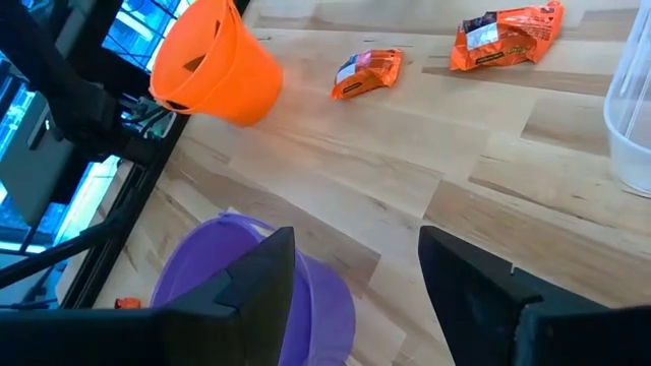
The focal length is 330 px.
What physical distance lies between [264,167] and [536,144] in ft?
0.973

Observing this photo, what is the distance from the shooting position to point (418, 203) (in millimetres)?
289

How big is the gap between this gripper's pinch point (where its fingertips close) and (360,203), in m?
0.215

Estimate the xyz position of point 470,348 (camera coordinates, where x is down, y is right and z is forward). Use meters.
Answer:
(0.038, 0.032, 0.077)

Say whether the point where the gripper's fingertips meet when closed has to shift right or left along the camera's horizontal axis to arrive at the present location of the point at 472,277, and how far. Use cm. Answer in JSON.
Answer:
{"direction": "right", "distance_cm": 2.1}

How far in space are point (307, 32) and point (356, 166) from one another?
23.7 centimetres

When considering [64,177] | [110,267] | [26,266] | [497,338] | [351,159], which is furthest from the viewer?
[64,177]

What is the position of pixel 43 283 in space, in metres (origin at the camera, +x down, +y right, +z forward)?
(0.817, -2.410, 2.724)

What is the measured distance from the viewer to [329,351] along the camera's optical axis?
9.81 inches

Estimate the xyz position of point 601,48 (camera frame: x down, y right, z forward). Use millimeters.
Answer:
(-102, 200, 245)

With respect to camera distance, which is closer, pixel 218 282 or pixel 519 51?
pixel 218 282

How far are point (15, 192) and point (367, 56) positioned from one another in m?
1.006

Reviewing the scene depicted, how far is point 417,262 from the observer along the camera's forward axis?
0.274 m

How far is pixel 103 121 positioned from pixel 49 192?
43.4 centimetres

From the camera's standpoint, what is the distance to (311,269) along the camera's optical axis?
255mm

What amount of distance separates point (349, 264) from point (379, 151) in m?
0.113

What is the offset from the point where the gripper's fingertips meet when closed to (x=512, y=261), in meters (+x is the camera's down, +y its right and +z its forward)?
(0.037, 0.117, 0.126)

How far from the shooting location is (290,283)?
96mm

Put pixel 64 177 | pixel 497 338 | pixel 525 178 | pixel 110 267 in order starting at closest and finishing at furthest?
pixel 497 338
pixel 525 178
pixel 110 267
pixel 64 177

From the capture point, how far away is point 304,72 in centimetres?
43.9

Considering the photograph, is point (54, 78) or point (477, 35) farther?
point (54, 78)

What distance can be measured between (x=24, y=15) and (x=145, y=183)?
0.911 feet

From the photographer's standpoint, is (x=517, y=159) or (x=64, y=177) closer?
(x=517, y=159)

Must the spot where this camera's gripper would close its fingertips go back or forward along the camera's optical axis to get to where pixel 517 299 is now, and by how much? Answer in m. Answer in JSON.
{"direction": "back", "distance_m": 0.048}

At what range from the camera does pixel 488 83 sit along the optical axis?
287 millimetres

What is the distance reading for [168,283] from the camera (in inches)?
10.85

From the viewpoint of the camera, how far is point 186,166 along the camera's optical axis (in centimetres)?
53.6
